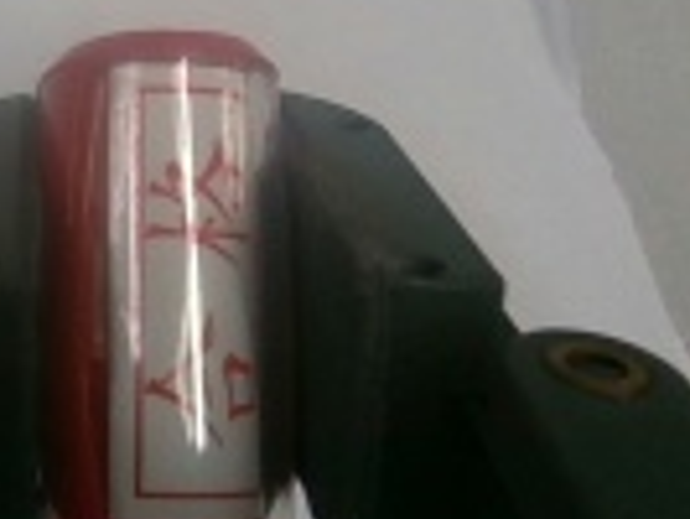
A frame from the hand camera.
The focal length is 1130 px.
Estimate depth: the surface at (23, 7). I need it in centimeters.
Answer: Roughly 13.1 cm from the viewpoint.
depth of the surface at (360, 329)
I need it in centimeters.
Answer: Its depth is about 7.9 cm.
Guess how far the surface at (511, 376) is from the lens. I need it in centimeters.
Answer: Looks like 7.6 cm.
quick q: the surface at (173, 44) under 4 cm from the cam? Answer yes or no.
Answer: No
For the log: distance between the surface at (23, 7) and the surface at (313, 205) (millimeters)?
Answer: Roughly 61 mm in a straight line.
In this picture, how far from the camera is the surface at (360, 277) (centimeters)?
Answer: Looks like 7.9 cm.
